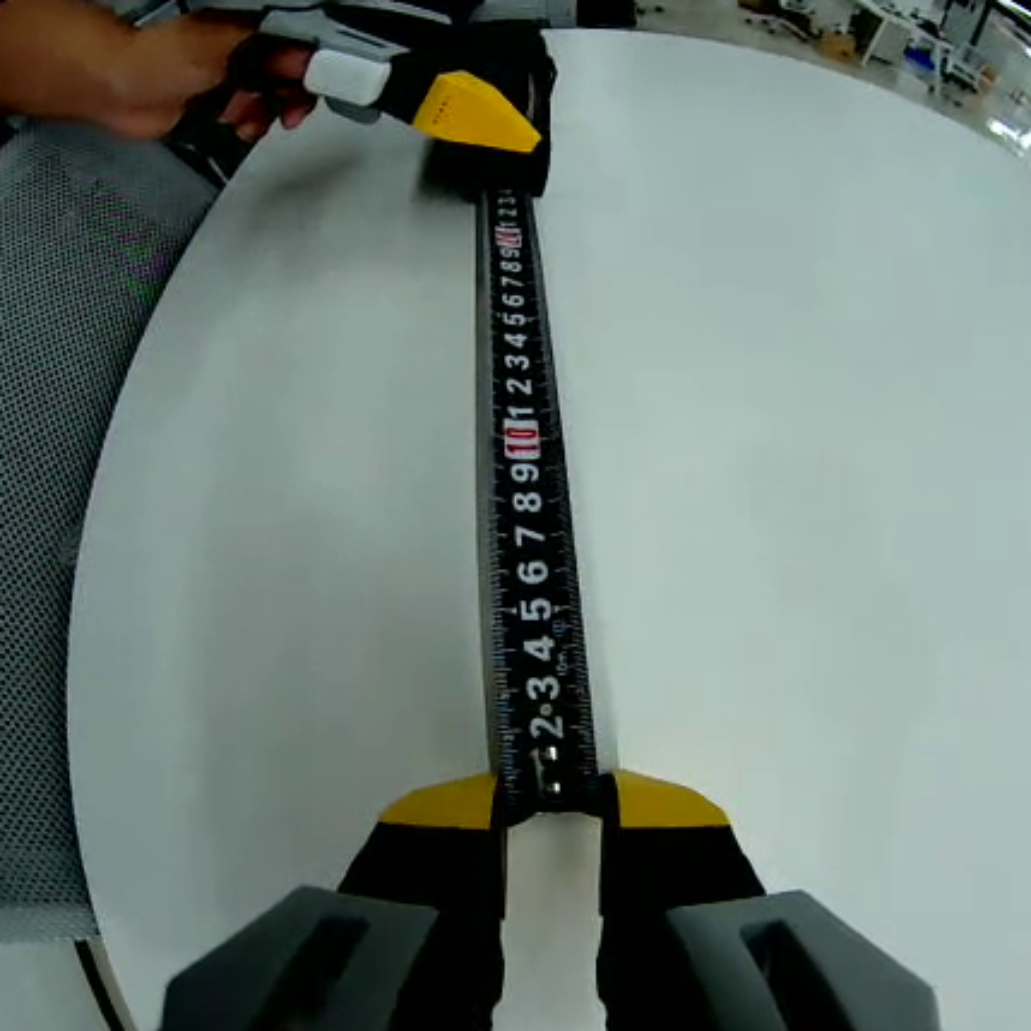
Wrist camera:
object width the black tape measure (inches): 0.8
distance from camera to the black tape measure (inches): 4.0
